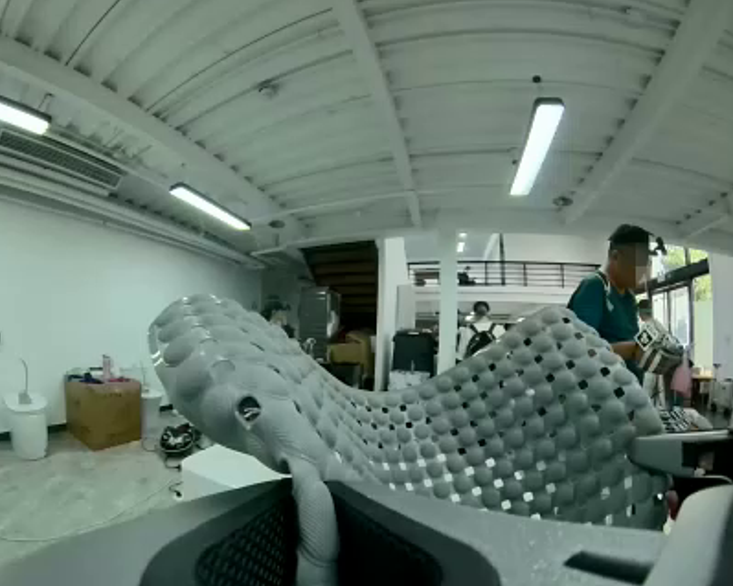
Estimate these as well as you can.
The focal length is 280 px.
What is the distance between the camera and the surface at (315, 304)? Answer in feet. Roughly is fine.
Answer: That's 14 feet.
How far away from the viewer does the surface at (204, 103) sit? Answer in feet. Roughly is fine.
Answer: Approximately 6 feet.
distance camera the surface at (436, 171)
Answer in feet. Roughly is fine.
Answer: That's 9 feet.
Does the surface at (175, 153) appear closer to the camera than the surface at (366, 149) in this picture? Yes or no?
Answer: Yes
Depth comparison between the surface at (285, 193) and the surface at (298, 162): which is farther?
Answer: The surface at (285, 193) is more distant.
